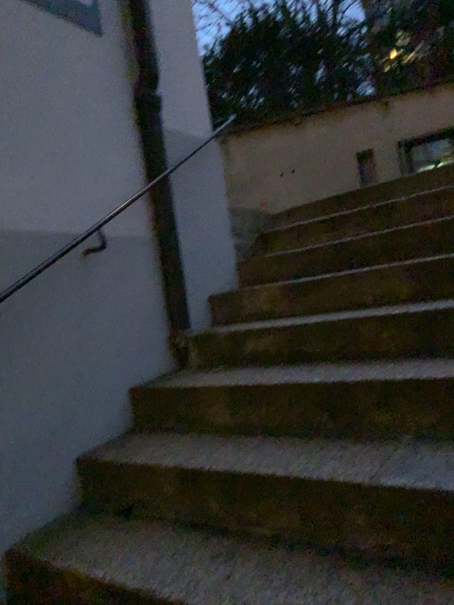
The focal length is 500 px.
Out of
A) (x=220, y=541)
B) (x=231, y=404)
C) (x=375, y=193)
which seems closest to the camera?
(x=220, y=541)

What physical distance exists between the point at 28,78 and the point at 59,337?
1.02 meters

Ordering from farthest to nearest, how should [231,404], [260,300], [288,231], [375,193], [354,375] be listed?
[288,231], [375,193], [260,300], [231,404], [354,375]

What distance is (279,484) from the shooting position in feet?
4.50

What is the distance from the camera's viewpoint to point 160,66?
8.96 ft

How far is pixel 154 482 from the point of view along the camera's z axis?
164 cm

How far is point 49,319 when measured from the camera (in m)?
1.90

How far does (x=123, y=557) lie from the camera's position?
1446 mm

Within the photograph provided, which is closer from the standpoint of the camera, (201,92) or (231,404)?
(231,404)

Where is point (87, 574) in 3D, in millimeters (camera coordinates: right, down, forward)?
(-381, 767, 1387)

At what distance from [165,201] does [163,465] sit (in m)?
1.36

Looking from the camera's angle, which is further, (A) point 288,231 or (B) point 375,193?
(A) point 288,231

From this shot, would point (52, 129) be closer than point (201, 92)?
Yes

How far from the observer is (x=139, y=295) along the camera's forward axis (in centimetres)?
234

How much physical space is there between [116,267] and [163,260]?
315 millimetres

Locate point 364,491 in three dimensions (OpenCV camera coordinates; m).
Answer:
(0.34, 0.48, 1.23)

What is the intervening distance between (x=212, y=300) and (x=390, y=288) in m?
0.93

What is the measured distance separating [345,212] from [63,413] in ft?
6.36

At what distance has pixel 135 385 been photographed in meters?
2.23

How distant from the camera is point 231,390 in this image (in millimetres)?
1904

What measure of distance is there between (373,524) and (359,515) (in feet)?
0.13

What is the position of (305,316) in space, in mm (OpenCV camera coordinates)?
(338, 89, 2148)

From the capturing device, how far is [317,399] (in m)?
1.67
